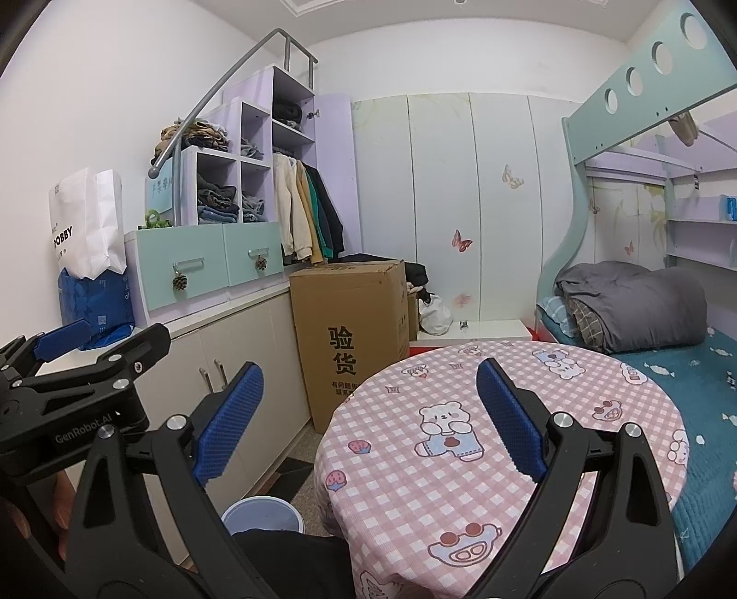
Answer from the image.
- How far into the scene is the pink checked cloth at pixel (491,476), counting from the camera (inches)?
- 9.4 inches
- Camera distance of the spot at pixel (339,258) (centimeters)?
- 159.9 centimeters
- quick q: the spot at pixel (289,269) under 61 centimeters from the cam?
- No
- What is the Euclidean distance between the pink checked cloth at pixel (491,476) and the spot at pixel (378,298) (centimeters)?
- 84.8 centimeters
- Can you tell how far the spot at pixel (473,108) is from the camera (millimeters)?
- 1425 millimeters
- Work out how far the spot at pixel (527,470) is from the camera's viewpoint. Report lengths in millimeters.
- 61 millimeters
